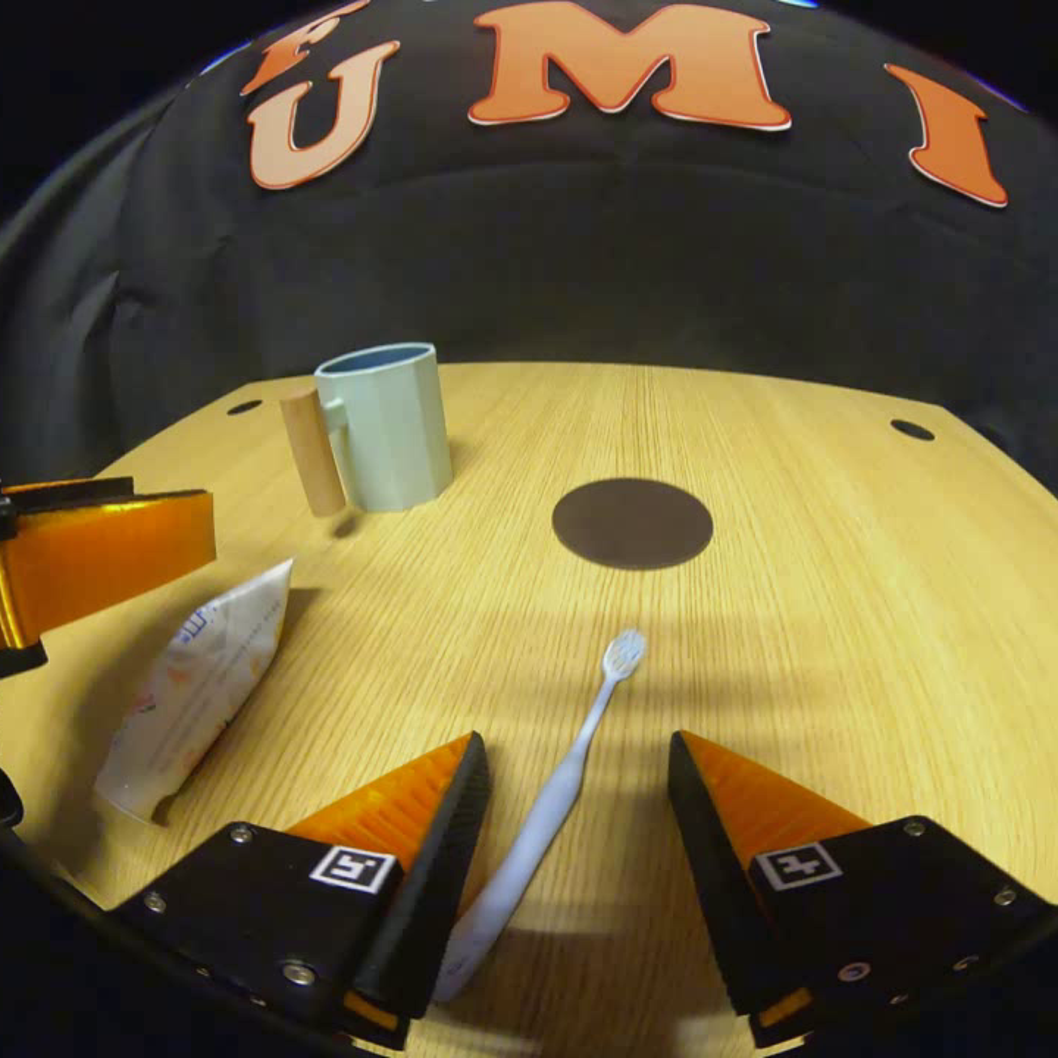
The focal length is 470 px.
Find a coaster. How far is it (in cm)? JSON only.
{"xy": [634, 522], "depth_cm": 25.0}
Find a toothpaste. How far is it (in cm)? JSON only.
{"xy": [193, 689], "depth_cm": 12.3}
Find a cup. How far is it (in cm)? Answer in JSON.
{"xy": [388, 428], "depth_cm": 23.2}
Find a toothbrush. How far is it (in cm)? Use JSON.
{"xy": [553, 801], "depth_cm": 12.4}
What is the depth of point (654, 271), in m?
0.421
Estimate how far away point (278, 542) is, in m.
0.245
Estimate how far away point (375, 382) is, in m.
0.213
